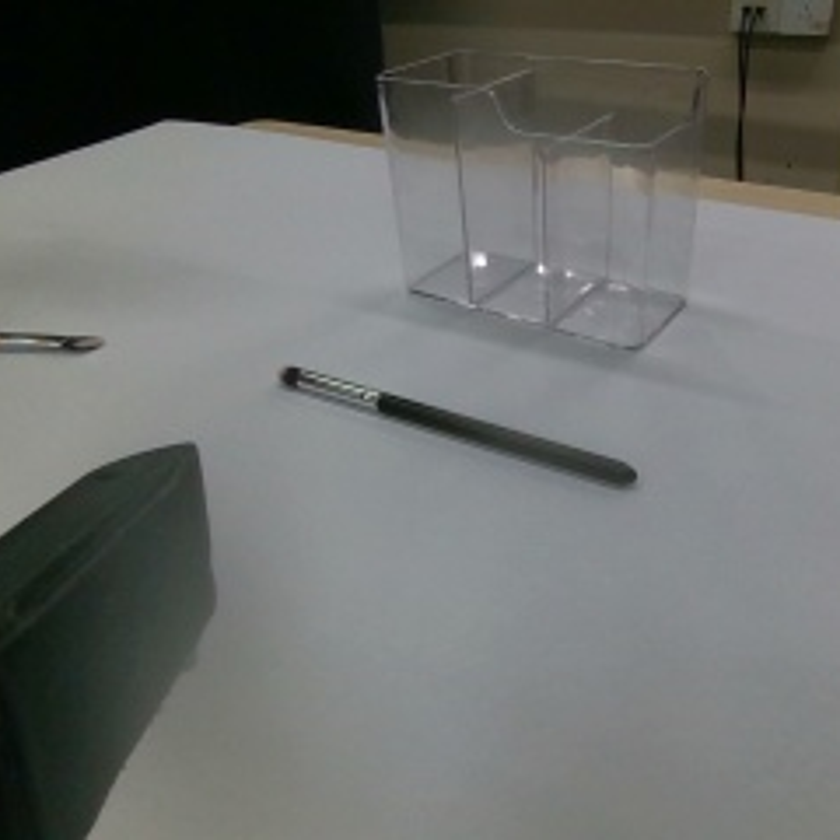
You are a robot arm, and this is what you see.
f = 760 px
### In this image, would the silver ferrule at pixel (313, 383) be right or left of the organizer at pixel (547, 148)?
Left.

### Is the organizer at pixel (547, 148) under 23 cm across?
Yes.

### Which direction on screen, down or up, brings the organizer at pixel (547, 148) to the silver ferrule at pixel (313, 383)?
Down.

